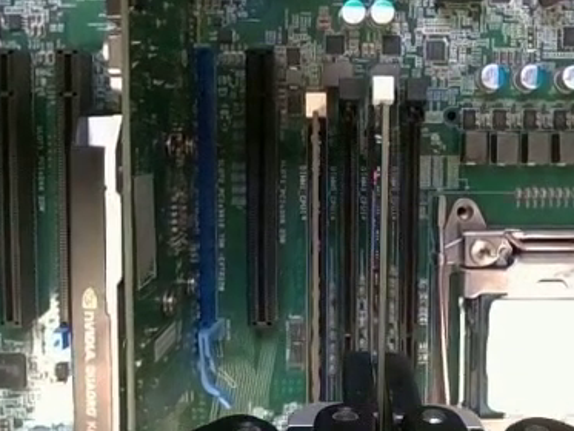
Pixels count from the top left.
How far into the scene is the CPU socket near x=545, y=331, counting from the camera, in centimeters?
19.6 centimeters
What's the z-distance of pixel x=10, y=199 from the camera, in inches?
7.9 inches
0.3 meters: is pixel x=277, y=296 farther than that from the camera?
No
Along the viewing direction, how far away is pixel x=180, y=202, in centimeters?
17.4 centimeters
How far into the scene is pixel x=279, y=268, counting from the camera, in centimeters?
20.6 centimeters
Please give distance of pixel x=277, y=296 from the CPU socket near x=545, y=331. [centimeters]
8.9 centimeters
